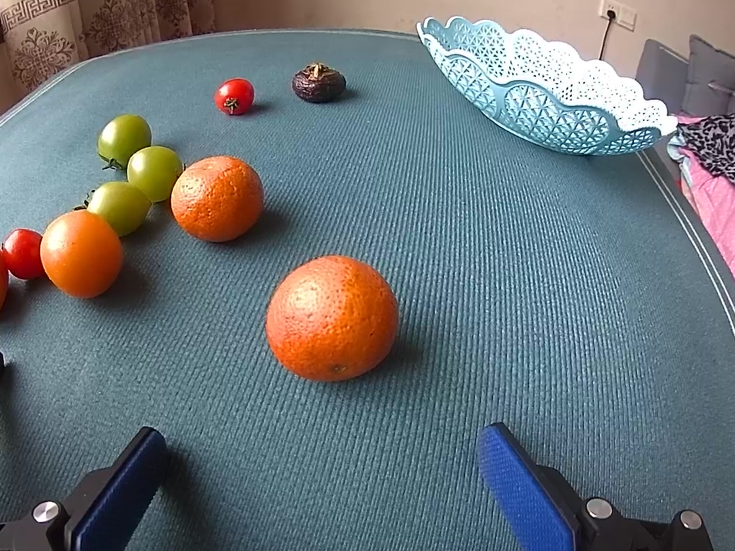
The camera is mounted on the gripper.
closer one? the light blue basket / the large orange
The large orange.

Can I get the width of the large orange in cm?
About 3.8 cm.

